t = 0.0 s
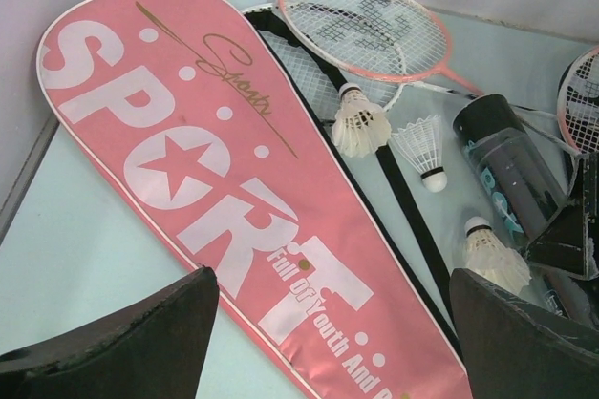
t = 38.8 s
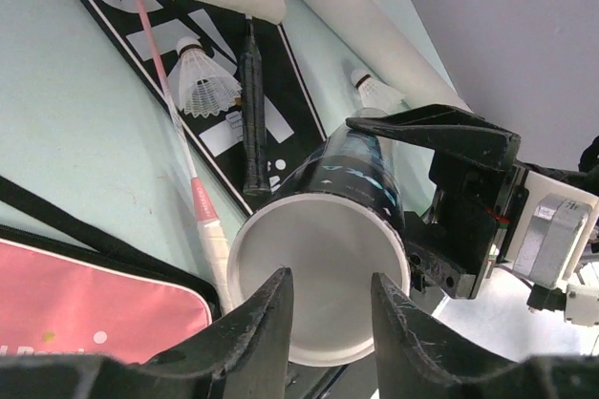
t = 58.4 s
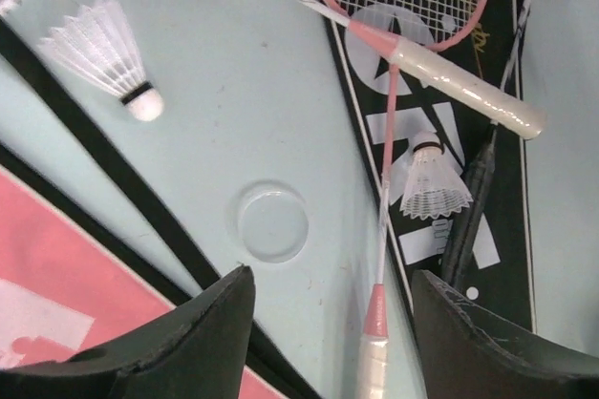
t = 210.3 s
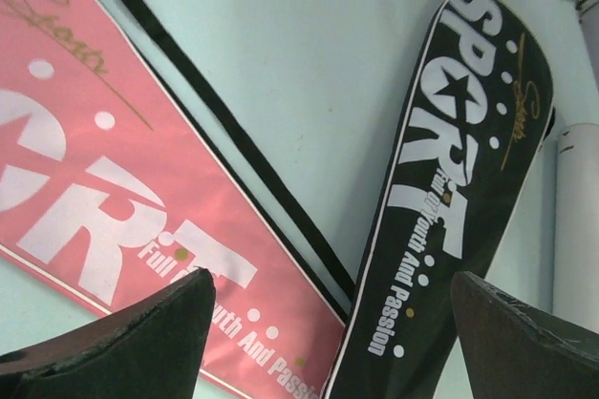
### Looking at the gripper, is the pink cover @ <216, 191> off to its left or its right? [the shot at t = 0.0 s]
Left.

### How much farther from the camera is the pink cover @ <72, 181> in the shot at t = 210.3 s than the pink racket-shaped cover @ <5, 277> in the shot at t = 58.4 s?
0.069 m.

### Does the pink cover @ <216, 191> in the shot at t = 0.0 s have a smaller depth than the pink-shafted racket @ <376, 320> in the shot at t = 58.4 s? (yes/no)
No.

